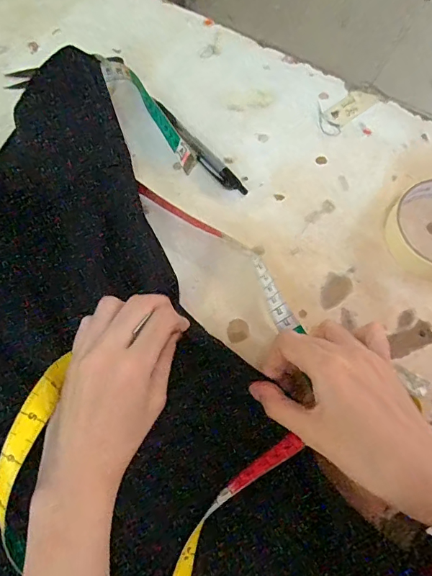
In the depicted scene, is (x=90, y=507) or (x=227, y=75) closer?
(x=90, y=507)

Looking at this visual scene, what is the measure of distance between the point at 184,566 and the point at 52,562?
0.076 meters

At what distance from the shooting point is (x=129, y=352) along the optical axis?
268 mm

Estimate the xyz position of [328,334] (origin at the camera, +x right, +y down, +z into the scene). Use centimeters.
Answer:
(7.6, 3.1, 29.5)

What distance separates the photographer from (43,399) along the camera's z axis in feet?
0.904

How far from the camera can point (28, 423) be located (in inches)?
10.45

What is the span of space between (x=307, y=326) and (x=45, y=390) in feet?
0.632

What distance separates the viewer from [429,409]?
12.26 inches

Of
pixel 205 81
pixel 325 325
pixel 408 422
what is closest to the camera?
pixel 408 422

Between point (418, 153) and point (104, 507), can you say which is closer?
point (104, 507)

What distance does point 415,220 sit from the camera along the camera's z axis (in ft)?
1.206

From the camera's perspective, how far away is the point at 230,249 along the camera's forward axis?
0.353m

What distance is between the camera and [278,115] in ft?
1.336

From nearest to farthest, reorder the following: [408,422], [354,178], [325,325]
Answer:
[408,422] < [325,325] < [354,178]

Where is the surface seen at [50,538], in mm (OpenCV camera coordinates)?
(-91, 138, 242)

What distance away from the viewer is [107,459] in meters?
0.264

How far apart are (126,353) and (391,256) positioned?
22.3 centimetres

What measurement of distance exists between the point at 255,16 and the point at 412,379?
221.8 cm

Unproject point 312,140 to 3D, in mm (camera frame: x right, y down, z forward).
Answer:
(88, -135, 400)

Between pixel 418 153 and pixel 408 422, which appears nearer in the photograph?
pixel 408 422

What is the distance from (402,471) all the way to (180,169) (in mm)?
290

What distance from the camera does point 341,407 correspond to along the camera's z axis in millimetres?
249

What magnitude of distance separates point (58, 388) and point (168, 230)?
0.151 metres
